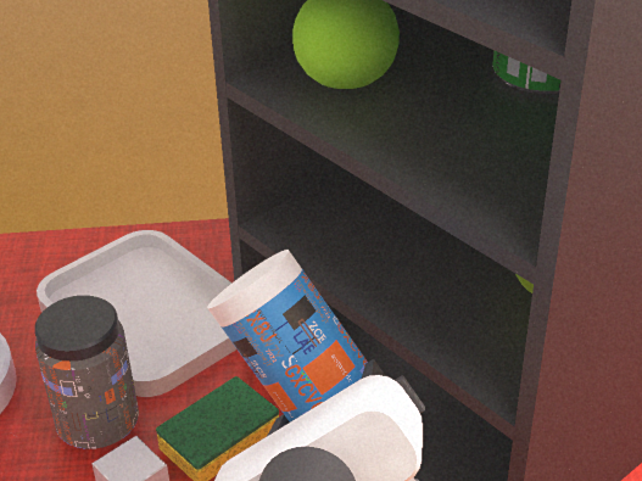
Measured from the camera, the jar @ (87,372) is 82.5 cm away.
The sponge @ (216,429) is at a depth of 86.5 cm.
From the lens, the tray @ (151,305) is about 102.6 cm away.
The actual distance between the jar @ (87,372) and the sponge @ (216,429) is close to 11.8 cm.
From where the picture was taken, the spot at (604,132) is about 56.7 cm away.
